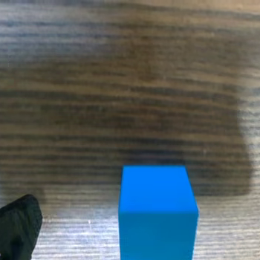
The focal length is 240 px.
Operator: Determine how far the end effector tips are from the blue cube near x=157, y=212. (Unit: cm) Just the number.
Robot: 2.5
